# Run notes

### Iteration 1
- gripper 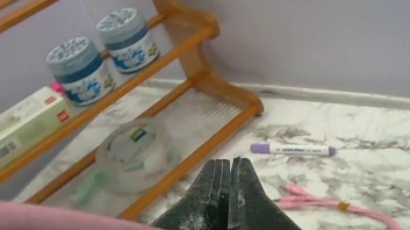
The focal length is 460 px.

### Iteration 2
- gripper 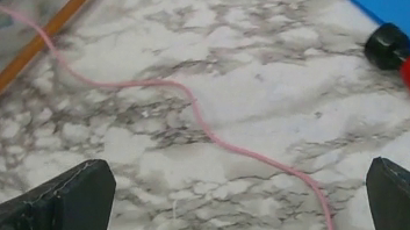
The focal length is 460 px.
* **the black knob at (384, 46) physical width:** 3.8 cm
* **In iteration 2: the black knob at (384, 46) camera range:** 41.3 cm
